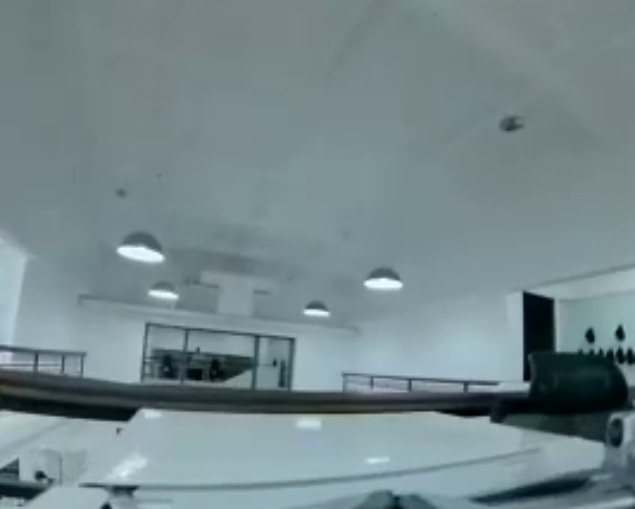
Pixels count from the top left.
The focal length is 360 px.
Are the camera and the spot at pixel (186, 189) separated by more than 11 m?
no
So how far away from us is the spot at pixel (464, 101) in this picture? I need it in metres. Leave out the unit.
3.176
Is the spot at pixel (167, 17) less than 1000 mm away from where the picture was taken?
no
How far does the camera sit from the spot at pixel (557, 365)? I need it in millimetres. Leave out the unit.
795
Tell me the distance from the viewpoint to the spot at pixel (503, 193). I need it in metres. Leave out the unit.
4.322
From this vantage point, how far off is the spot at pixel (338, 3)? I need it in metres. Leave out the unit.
2.530
